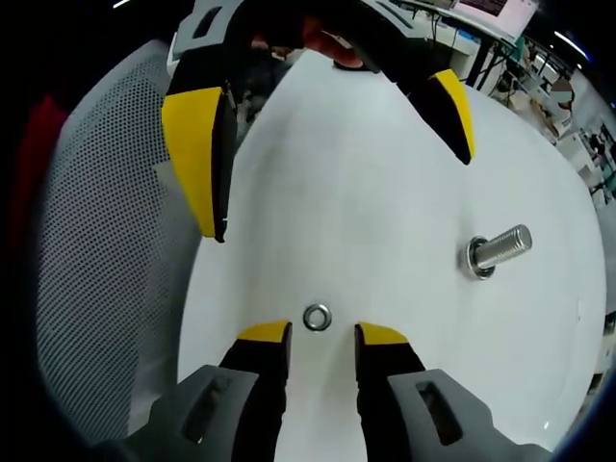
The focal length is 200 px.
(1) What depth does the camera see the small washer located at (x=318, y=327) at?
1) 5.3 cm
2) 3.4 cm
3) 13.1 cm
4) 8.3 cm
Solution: 3)
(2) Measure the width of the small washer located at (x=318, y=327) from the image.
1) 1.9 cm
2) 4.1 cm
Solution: 1)
